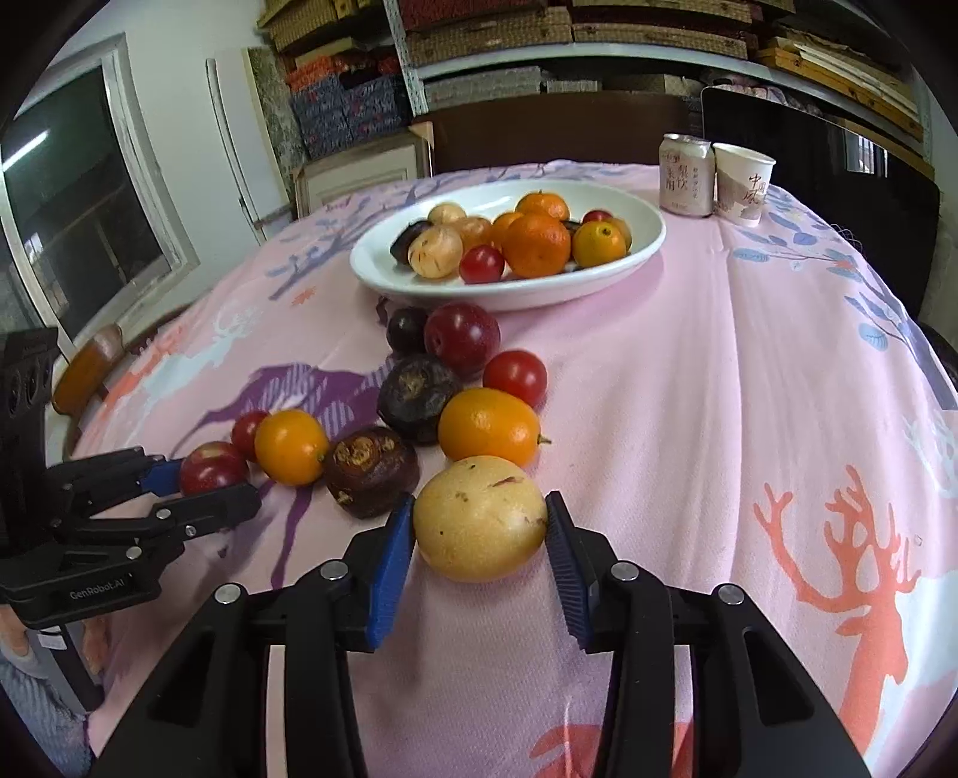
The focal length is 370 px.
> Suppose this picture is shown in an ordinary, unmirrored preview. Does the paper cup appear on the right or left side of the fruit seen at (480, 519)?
right
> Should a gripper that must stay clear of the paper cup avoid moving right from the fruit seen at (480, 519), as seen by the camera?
yes
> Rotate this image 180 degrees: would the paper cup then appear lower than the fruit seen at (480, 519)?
yes
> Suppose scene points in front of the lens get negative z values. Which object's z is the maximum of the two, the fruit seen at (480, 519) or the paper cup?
the fruit
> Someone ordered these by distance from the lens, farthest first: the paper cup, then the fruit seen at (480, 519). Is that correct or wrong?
correct
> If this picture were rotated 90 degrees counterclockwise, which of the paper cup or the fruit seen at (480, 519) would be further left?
the paper cup
